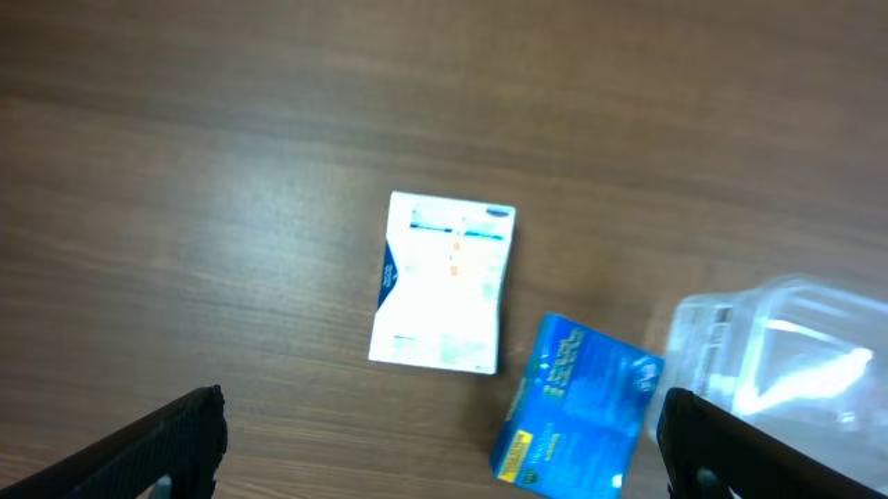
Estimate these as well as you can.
lateral correction for the yellow label seen at <522, 437> = right
sideways move to the blue box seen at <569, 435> = right by 8 centimeters
forward reach from the jaw tips to the blue box = 13 centimeters
Image vertical correction to aim the jaws at the yellow label seen at <522, 437> = down
